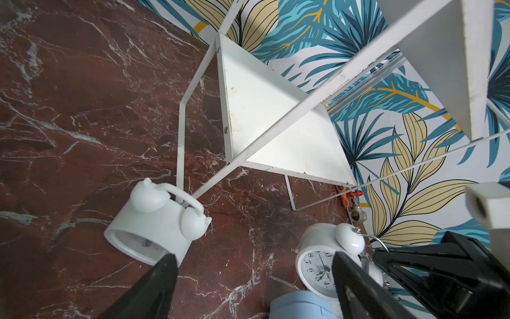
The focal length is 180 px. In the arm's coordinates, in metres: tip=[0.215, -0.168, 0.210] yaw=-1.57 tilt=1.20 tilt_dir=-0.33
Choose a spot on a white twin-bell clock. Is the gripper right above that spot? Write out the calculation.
White twin-bell clock: pixel (319, 259)
Spot straight below the gripper: (149, 278)
Gap right in the picture ≈ 0.175 m
Gap up in the picture ≈ 0.020 m
Picture right, in the arm's axes = (cos(yaw), sin(yaw)) = (cos(-1.57), sin(-1.57)) = (0.001, -1.000)
Picture up, in the arm's axes = (-sin(yaw), cos(yaw)) = (1.000, 0.001)
Move = gap right * picture right + gap up * picture up = 0.175 * (0.001, -1.000) + 0.020 * (1.000, 0.001) = (0.020, -0.175) m
Goal = tip + move = (0.215, -0.168) + (0.020, -0.175) = (0.235, -0.343) m
Length of the move = sqrt(0.020^2 + (-0.175)^2) = 0.176 m
Lined up (within 0.02 m)? 0.176 >= 0.02, so no
